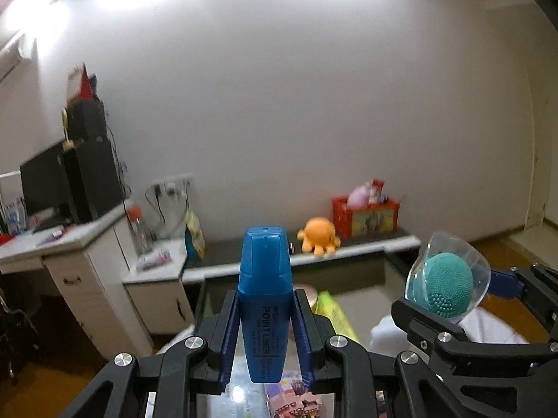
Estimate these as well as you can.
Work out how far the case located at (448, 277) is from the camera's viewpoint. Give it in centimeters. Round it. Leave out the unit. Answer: 10
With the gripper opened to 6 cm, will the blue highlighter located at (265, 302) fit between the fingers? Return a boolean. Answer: True
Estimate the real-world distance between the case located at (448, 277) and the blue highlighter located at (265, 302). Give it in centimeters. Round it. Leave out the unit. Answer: 10
